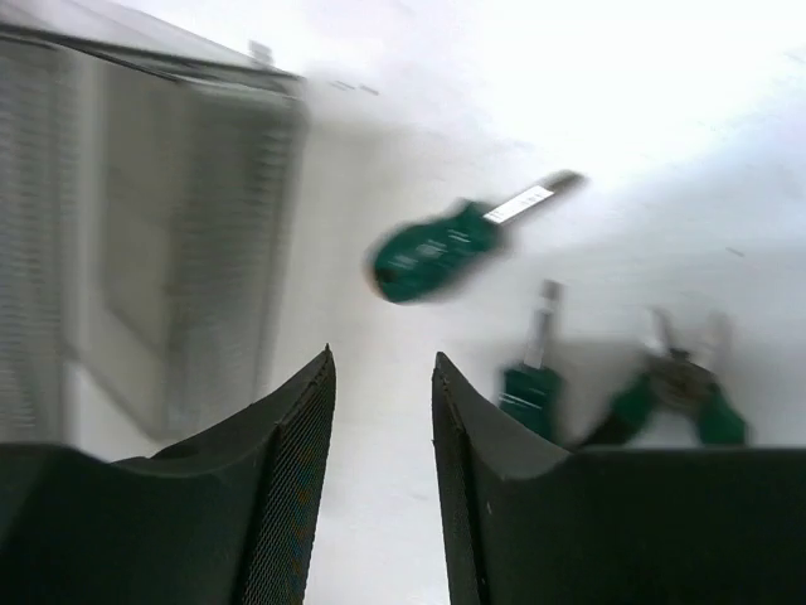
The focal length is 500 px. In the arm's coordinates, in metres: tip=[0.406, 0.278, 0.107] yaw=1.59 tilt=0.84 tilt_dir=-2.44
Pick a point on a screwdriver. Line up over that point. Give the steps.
Screwdriver: pixel (423, 255)
Spot straight below the gripper: (508, 302)
Gap right in the image ≈ -0.027 m
Gap up in the image ≈ 0.023 m
Image right, in the arm's axes = (cos(yaw), sin(yaw)) = (cos(1.59), sin(1.59)) = (-0.019, 1.000)
Image up, in the arm's axes = (-sin(yaw), cos(yaw)) = (-1.000, -0.019)
Move = gap right · image right + gap up · image up = -0.027 · (-0.019, 1.000) + 0.023 · (-1.000, -0.019) = (-0.022, -0.027) m
Goal = tip + move = (0.406, 0.278) + (-0.022, -0.027) = (0.384, 0.251) m
Length of the move = √((-0.022)² + (-0.027)²) = 0.035 m
Lined up already (within 0.02 m)? 0.035 ≥ 0.02, so no
